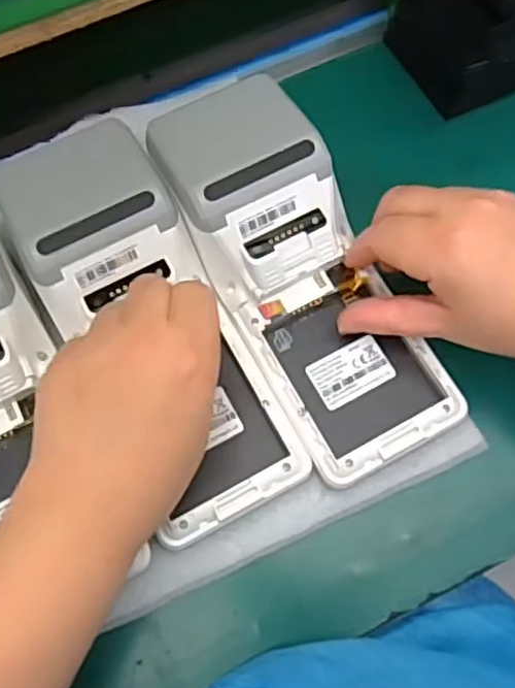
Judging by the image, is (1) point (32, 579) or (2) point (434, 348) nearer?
(1) point (32, 579)

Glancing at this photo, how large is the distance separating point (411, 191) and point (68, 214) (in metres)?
0.162

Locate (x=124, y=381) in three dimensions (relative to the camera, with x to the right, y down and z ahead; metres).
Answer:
(-0.052, 0.014, 0.260)

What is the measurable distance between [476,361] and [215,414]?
132mm

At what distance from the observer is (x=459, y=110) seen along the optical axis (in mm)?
401

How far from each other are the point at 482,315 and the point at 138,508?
0.166 meters

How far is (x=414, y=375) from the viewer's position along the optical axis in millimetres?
342

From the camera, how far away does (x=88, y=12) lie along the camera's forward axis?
0.307 meters

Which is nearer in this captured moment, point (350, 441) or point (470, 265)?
point (470, 265)

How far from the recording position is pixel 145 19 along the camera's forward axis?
1.437 ft

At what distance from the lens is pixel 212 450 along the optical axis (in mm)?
331

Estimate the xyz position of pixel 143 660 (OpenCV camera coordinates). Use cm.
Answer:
(-5.1, 14.1, 30.5)

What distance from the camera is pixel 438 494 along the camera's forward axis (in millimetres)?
333

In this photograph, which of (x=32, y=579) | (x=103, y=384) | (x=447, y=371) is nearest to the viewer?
(x=32, y=579)

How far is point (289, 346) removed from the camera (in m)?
0.347

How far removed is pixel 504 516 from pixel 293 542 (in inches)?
4.02

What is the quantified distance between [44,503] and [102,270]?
11.7 cm

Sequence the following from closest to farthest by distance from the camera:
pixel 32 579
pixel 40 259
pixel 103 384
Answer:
pixel 32 579 < pixel 103 384 < pixel 40 259

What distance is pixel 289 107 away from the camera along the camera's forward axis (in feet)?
1.103

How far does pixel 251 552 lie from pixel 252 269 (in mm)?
134

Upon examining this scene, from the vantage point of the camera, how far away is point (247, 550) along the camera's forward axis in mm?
319

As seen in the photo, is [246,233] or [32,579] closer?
[32,579]

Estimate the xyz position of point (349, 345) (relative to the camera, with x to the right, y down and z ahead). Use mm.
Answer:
(47, 0, 347)
